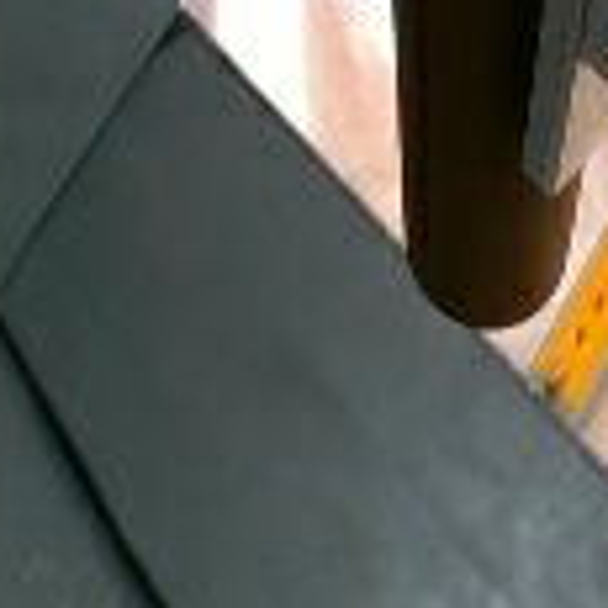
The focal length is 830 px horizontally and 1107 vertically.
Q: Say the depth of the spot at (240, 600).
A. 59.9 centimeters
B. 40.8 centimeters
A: B
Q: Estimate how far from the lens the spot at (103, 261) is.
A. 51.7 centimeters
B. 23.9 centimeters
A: A
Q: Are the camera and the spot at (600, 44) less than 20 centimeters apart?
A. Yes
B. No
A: A
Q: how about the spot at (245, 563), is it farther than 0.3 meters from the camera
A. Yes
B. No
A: A
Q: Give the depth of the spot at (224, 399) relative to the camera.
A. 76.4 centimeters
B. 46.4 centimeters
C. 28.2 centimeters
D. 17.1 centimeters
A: B
